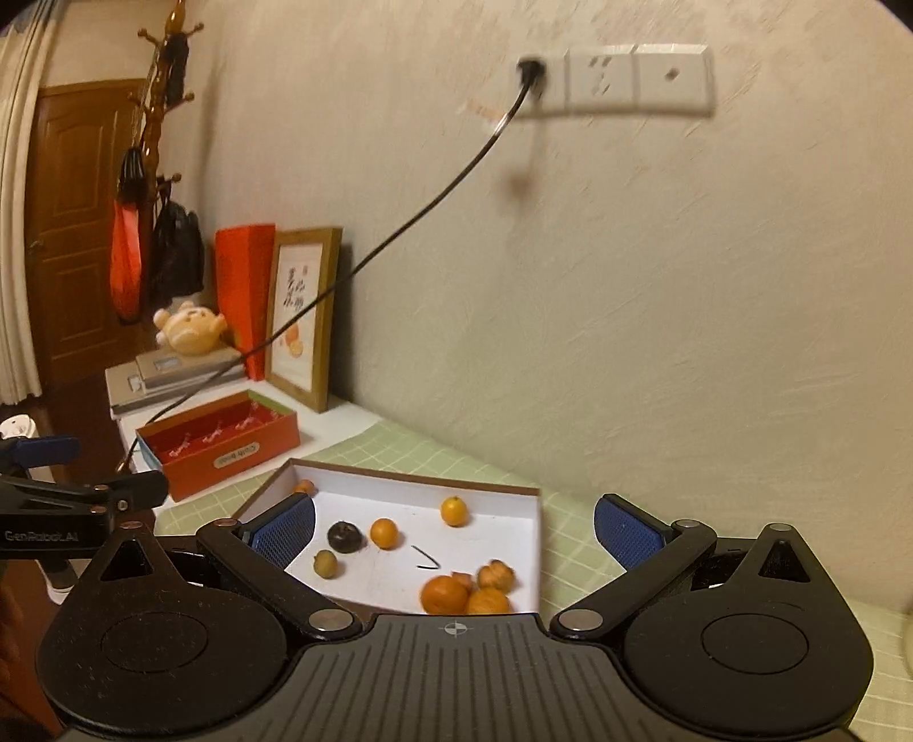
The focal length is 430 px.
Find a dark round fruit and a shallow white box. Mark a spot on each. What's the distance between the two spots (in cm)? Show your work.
Dark round fruit: at (343, 537), depth ≈ 43.7 cm
Shallow white box: at (375, 578), depth ≈ 40.8 cm
Difference across the image ≈ 5.2 cm
Depth difference = 43.7 - 40.8 = 2.9 cm
Distance = sqrt(difference across the image^2 + depth difference^2) = sqrt(5.2^2 + 2.9^2) = 6.0 cm
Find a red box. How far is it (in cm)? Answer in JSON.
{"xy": [204, 459], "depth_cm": 52.2}
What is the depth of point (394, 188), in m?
0.639
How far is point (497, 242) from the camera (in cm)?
54.8
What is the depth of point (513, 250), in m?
0.535
